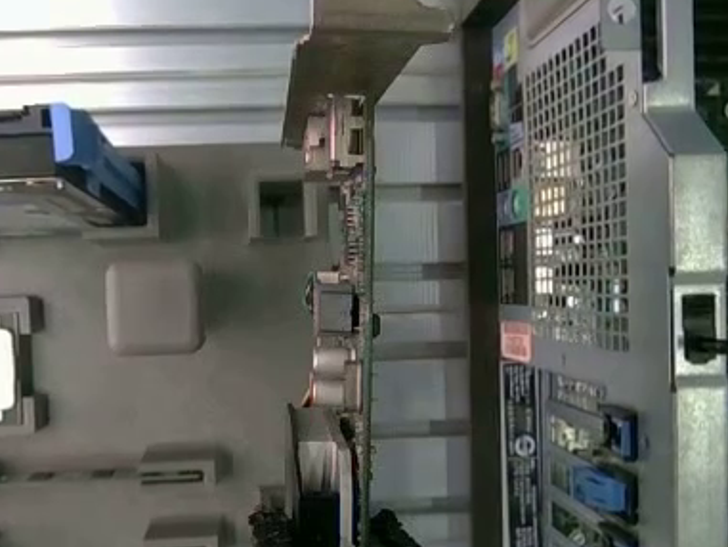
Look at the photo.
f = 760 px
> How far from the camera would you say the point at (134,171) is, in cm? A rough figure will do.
31 centimeters
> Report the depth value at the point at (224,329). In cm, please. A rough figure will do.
37 centimeters
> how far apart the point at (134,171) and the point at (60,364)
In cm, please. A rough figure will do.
11 centimeters
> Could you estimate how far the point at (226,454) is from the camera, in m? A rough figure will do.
0.37 meters
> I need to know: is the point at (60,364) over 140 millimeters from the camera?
Yep
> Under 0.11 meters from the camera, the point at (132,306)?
Nope
